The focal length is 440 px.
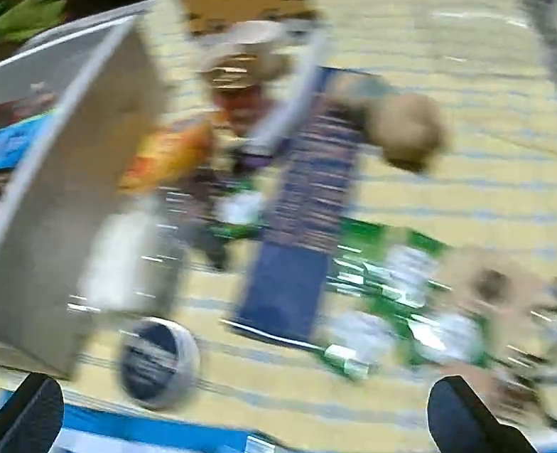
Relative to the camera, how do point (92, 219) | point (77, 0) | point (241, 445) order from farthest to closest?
point (77, 0)
point (92, 219)
point (241, 445)

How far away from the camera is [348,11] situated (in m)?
0.487

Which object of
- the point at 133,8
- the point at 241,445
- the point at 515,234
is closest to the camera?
the point at 241,445

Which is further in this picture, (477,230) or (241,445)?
(477,230)

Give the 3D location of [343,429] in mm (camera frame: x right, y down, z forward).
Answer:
(38, 113, 227)

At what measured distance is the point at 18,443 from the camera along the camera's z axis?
7.5cm

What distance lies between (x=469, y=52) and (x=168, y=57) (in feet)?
1.156

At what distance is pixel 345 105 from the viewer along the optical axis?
33.3cm

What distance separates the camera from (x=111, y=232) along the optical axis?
0.993ft

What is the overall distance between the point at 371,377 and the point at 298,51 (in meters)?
0.347

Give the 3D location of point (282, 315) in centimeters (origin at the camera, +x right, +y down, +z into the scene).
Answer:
(0.3, 5.6, 27.6)

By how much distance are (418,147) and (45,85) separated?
0.404 metres

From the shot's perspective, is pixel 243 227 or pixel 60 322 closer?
pixel 60 322

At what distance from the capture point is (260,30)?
401 millimetres

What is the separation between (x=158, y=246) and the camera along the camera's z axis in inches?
11.66

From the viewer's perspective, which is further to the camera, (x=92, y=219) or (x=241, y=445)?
(x=92, y=219)

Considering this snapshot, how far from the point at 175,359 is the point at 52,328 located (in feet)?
0.293

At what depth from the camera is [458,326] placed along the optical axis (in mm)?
242

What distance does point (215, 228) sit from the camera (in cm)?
32.0

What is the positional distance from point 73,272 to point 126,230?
4.9 centimetres

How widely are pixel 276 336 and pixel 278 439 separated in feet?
0.217

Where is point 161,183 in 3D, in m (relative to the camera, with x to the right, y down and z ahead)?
(-0.089, -0.034, 0.327)

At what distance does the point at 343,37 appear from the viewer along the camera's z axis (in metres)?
0.453
